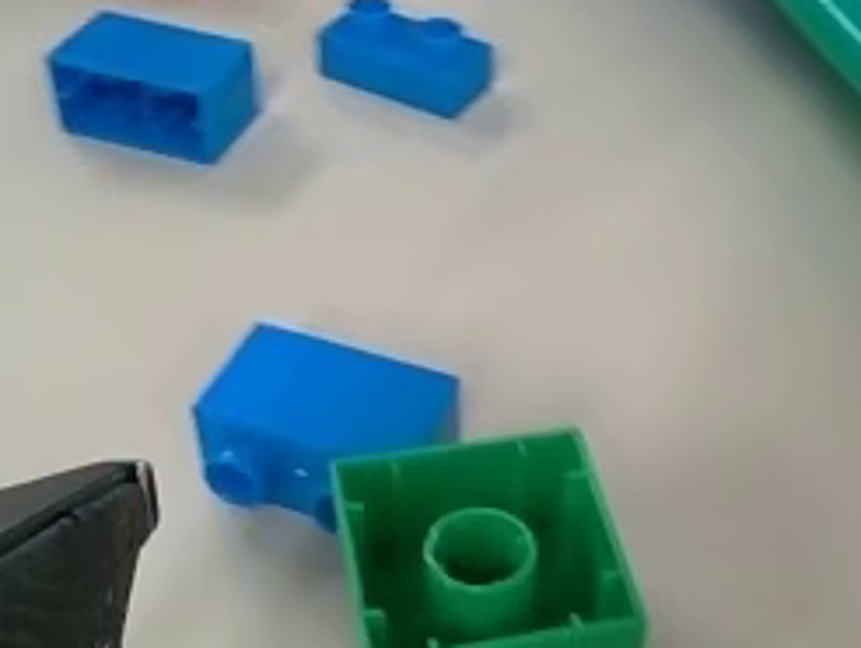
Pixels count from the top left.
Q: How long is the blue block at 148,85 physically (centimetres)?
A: Estimated 3.6cm.
